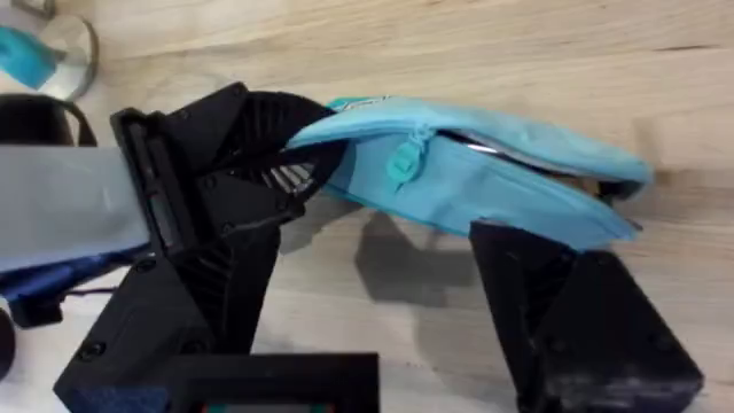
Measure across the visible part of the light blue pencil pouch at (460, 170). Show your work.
Real span ≈ 20.4 cm
Opposite edges: (291, 140), (623, 199)
Span in the image = √((623 - 291)² + (199 - 140)²) = 337 px
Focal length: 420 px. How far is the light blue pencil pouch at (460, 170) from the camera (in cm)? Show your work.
Depth = focal length × real span / span in the image = 420 × 20.4 / 337 = 25.4 cm
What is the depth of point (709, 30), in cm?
26.8
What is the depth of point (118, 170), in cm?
23.3
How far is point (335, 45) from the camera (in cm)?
36.3
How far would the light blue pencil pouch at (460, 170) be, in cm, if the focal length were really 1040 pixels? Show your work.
Depth = focal length × real span / span in the image = 1040 × 20.4 / 337 = 63.0 cm
